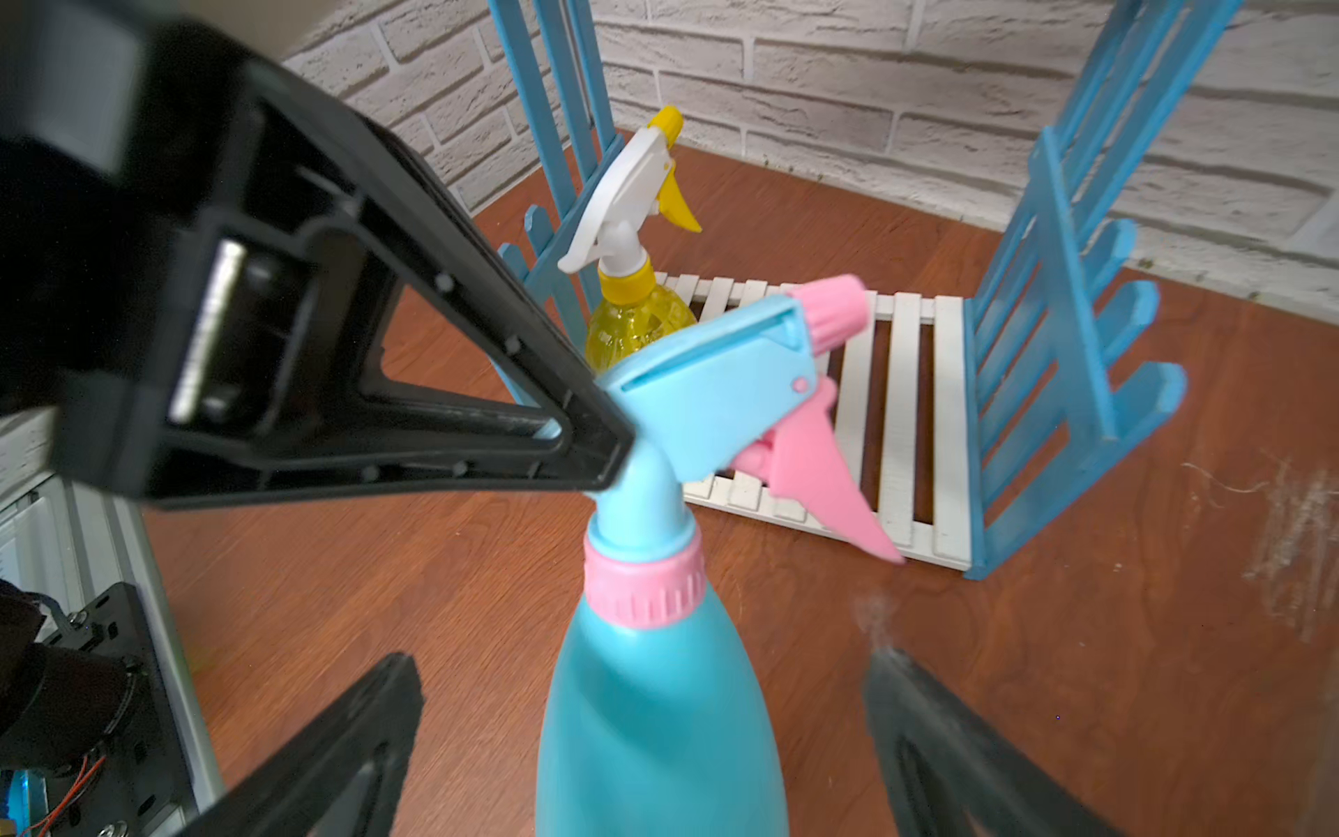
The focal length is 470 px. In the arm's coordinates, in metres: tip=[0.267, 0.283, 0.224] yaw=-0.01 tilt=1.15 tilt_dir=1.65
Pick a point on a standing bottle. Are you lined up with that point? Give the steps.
Standing bottle: pixel (657, 723)
Going straight down, the gripper lands at: (668, 703)
Offset right in the image ≈ -0.003 m
Offset up in the image ≈ -0.004 m
Image right, in the arm's axes = (cos(yaw), sin(yaw)) = (cos(-0.01), sin(-0.01)) = (1.000, -0.010)
Image up, in the arm's axes = (-sin(yaw), cos(yaw)) = (0.010, 1.000)
Move = offset right × image right + offset up × image up = -0.003 × (1.000, -0.010) + (-0.004) × (0.010, 1.000) = (-0.003, -0.004) m
Goal = tip + move = (0.267, 0.283) + (-0.003, -0.004) = (0.264, 0.279) m
Distance to move = √((-0.003)² + (-0.004)²) = 0.005 m
Lined up (within 0.02 m)? 0.005 < 0.02, so yes
